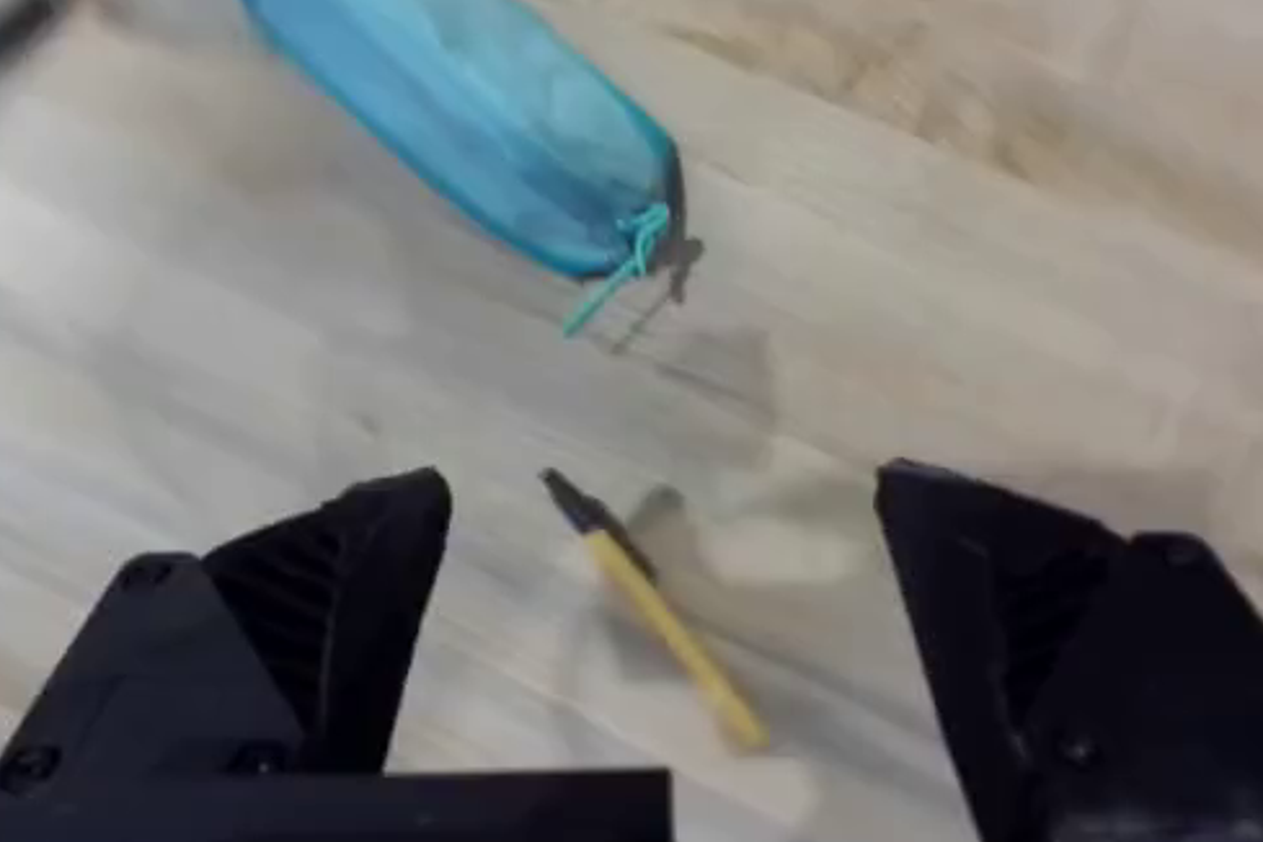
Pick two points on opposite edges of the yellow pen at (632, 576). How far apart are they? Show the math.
Real size ≈ 14.5 cm
Edges: (554, 471), (761, 748)
Apparent size = sqrt((761 - 554)^2 + (748 - 471)^2) = 346 px
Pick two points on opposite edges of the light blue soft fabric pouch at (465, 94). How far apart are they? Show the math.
Real size ≈ 7.8 cm
Edges: (404, 157), (540, 19)
Apparent size = sqrt((540 - 404)^2 + (157 - 19)^2) = 194 px
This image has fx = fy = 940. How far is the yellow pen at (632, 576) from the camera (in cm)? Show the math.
Depth = focal length * real size / apparent size = 940 * 14.5 / 346 = 39.4 cm
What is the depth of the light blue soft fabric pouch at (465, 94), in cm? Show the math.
Depth = focal length * real size / apparent size = 940 * 7.8 / 194 = 37.8 cm
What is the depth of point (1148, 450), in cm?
38.0
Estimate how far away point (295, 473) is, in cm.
42.2
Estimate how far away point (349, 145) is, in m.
0.43
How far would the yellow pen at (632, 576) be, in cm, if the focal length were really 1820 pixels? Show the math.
Depth = focal length * real size / apparent size = 1820 * 14.5 / 346 = 76.3 cm
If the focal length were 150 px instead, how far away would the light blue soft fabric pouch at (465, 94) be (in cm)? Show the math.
Depth = focal length * real size / apparent size = 150 * 7.8 / 194 = 6.0 cm
